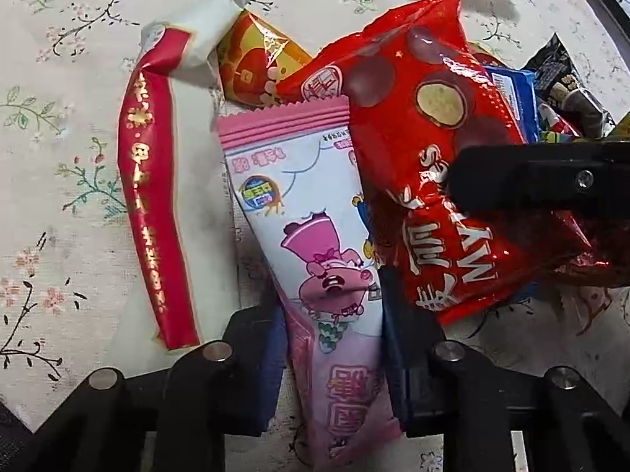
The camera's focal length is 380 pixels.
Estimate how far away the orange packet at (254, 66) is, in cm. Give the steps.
Physical span: about 3.5 cm
Edges: (231, 101), (279, 30)
Span in pixels = sqrt((279 - 231)^2 + (101 - 30)^2) = 86 px
Depth = focal length * physical span / span in pixels = 380 * 3.5 / 86 = 15.5 cm
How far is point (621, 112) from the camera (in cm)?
28.2
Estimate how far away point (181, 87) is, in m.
0.119
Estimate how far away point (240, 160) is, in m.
0.087
